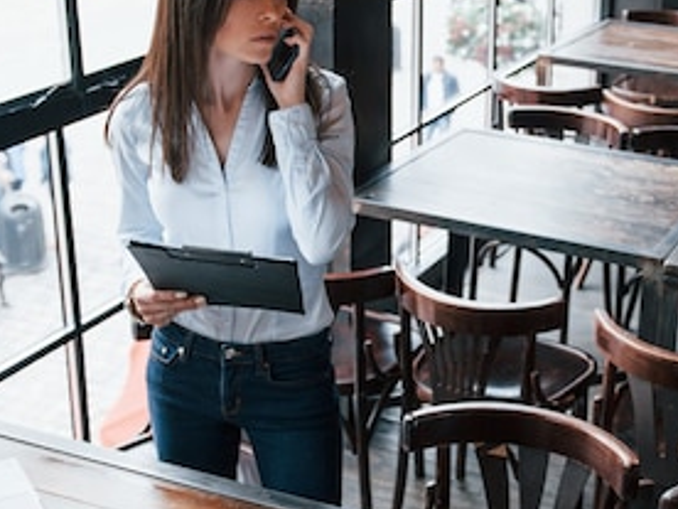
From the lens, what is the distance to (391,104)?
447cm

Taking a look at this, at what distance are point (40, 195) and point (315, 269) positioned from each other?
956 mm

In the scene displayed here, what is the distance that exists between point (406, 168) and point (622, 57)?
175 cm

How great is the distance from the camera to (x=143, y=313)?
7.88 ft

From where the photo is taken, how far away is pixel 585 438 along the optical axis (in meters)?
2.39

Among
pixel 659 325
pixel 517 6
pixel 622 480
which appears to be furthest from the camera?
pixel 517 6

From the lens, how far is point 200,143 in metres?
2.42

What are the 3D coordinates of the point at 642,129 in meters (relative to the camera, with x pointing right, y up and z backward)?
(1.11, 0.46, -4.66)

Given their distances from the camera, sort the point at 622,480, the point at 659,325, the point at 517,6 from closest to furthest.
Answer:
the point at 622,480 → the point at 659,325 → the point at 517,6

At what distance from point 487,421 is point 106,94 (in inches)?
53.6

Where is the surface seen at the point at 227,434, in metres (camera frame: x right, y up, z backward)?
(-0.21, -0.35, -2.55)

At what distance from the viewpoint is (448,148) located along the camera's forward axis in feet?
14.3

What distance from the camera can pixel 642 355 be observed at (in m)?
2.93

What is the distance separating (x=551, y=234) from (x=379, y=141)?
978 millimetres

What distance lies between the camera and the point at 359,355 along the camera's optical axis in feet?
11.3

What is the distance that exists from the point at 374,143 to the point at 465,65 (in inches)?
47.7

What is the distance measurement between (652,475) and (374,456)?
1.22 meters

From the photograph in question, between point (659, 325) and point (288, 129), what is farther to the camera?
point (659, 325)

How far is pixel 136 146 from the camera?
8.06 feet

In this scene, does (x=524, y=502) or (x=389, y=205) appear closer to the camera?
(x=524, y=502)

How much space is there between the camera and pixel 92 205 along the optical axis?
331 centimetres

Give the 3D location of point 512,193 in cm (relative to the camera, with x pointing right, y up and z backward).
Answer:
(53, 19, -393)

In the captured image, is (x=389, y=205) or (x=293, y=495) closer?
(x=293, y=495)
